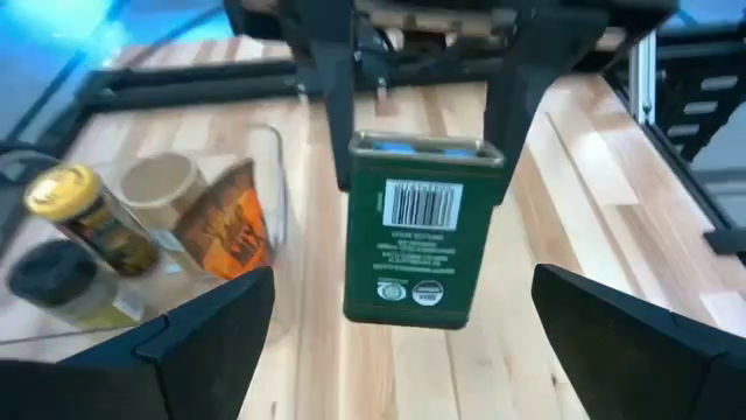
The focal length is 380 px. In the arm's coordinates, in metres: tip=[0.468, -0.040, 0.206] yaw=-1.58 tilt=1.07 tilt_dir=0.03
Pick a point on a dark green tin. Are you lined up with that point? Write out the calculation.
Dark green tin: pixel (426, 194)
Where the gripper would land, going straight down: below the picture
Gap right in the picture ≈ 0.009 m
Gap up in the picture ≈ 0.041 m
Picture right, in the arm's axes = (cos(yaw), sin(yaw)) = (cos(-1.58), sin(-1.58)) = (-0.009, -1.000)
Picture up, in the arm's axes = (-sin(yaw), cos(yaw)) = (1.000, -0.009)
Move = gap right × picture right + gap up × picture up = 0.009 × (-0.009, -1.000) + 0.041 × (1.000, -0.009) = (0.041, -0.009) m
Goal = tip + move = (0.468, -0.040) + (0.041, -0.009) = (0.509, -0.049) m
Length of the move = √(0.041² + (-0.009)²) = 0.042 m
Lined up (within 0.02 m)? 0.042 ≥ 0.02, so no
